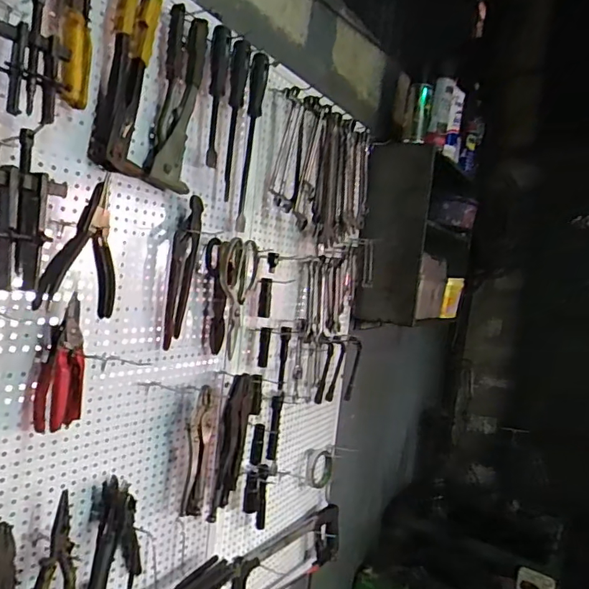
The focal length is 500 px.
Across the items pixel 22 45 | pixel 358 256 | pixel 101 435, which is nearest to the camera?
pixel 22 45

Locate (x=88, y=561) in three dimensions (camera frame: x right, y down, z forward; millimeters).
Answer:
(-297, 385, 715)

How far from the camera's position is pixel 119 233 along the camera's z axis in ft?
2.342

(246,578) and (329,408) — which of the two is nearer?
(246,578)

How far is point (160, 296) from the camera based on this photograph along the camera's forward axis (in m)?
0.786

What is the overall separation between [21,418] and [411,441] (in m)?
1.583

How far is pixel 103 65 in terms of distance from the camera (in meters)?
0.659

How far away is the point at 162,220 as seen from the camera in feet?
2.541

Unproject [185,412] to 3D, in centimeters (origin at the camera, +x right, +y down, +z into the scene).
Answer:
(-18.9, 20.6, 86.4)

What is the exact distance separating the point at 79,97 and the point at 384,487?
162.0 centimetres

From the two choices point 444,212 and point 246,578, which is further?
point 444,212

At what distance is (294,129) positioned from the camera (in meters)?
0.978

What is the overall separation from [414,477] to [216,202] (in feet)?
4.790

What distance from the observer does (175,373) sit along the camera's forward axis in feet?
2.733

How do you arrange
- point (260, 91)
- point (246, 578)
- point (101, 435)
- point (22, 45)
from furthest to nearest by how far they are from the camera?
point (246, 578) → point (260, 91) → point (101, 435) → point (22, 45)

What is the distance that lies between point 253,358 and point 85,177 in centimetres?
51.3

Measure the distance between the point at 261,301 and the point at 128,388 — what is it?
1.101 feet

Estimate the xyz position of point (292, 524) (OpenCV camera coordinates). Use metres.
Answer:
(-0.004, 0.566, 1.220)

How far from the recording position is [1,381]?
59.7cm

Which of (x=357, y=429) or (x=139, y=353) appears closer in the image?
(x=139, y=353)

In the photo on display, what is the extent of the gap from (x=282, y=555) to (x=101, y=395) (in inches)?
28.82

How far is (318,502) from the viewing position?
1.369 m

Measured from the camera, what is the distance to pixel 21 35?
0.501 metres
